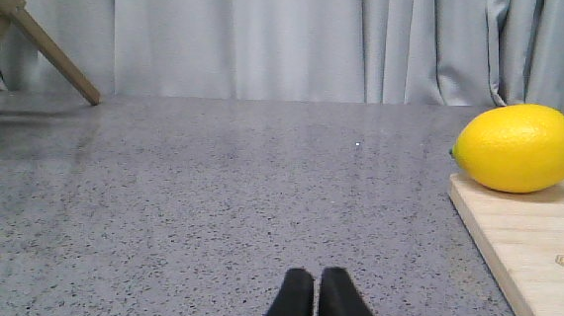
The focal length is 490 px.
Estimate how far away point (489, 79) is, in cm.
70.2
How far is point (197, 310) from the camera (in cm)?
26.4
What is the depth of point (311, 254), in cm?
32.0
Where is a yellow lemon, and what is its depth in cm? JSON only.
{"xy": [519, 147], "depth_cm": 34.2}
